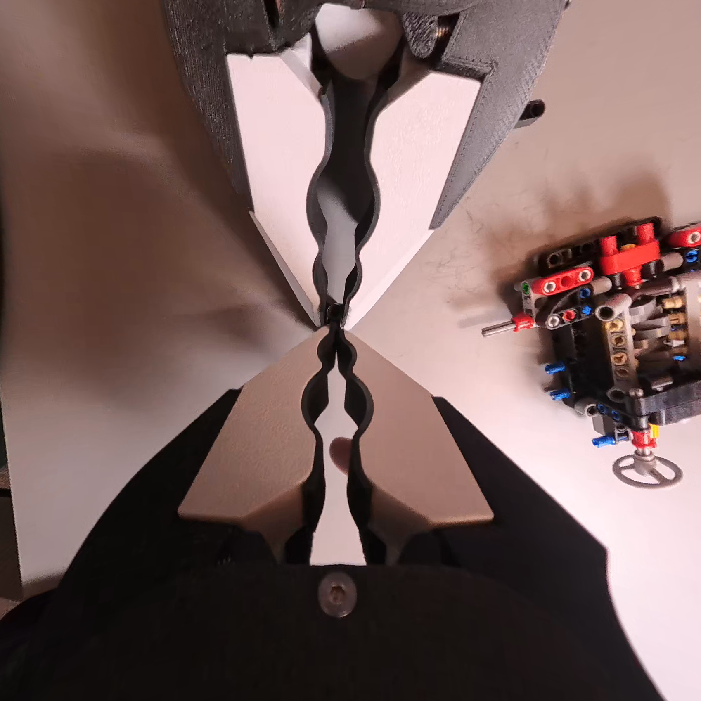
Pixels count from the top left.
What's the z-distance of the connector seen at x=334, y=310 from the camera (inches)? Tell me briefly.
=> The camera sees the connector seen at x=334, y=310 at a depth of 6.1 inches.
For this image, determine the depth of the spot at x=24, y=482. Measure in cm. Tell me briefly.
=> Relative to the camera, the spot at x=24, y=482 sits at a depth of 18.3 centimeters.
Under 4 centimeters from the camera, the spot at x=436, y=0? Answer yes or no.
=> No
